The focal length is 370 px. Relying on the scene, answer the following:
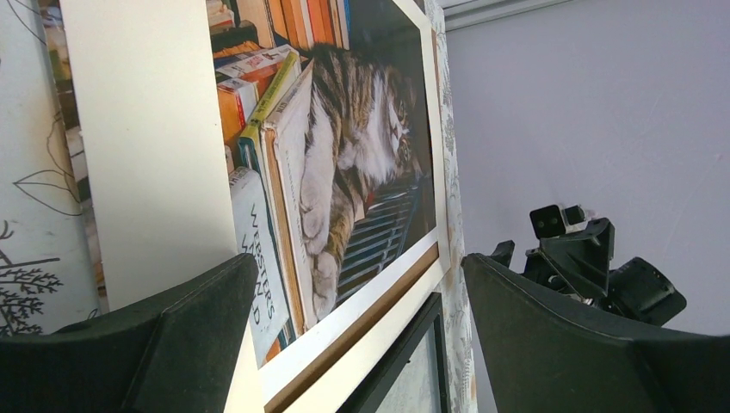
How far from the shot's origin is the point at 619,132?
0.522 metres

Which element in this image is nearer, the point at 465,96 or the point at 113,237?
the point at 113,237

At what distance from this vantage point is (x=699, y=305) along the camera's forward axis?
1.702 feet

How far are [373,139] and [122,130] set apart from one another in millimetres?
183

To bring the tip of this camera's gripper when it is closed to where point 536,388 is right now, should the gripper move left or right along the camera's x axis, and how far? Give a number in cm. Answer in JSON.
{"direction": "right", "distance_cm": 4.3}

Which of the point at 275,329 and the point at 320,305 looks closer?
the point at 275,329

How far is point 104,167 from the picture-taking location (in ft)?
0.337

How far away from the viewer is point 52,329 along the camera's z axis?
91 mm

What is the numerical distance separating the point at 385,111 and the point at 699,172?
47.6 cm

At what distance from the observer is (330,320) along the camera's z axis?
8.18 inches

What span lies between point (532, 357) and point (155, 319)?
88mm

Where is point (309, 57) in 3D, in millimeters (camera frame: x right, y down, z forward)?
(-31, -83, 201)

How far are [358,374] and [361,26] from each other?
9.41 inches

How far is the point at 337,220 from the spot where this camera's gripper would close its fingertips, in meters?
0.072

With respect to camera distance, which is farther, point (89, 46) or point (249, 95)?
point (249, 95)

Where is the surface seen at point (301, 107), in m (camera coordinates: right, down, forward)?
(-0.034, -0.053, 0.191)

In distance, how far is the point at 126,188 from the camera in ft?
0.355

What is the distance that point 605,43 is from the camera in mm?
511

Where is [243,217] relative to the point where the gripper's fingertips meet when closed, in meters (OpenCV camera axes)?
(-0.048, -0.016, 0.001)

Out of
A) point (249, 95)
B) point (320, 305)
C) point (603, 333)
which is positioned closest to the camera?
point (603, 333)

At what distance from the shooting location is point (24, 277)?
8.6cm

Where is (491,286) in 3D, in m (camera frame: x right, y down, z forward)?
(0.040, 0.025, 0.119)

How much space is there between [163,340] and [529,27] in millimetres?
623

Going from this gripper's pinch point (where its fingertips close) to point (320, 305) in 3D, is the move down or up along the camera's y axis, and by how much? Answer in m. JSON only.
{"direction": "down", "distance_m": 0.032}

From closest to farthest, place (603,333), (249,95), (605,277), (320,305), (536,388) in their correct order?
(603,333), (536,388), (249,95), (320,305), (605,277)

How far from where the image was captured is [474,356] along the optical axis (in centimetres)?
60.6
